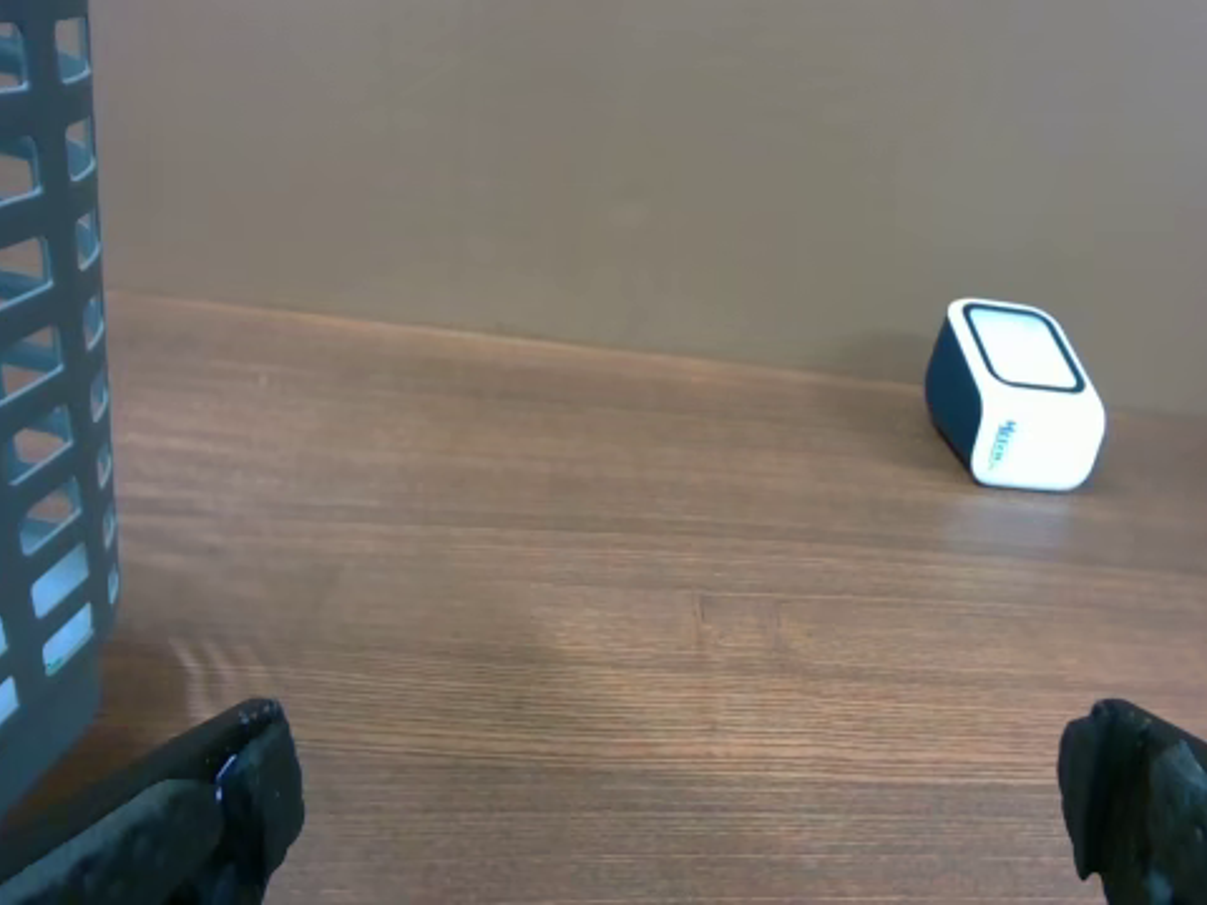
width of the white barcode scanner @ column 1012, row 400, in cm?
11.9 cm
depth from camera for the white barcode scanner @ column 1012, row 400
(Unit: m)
0.515 m
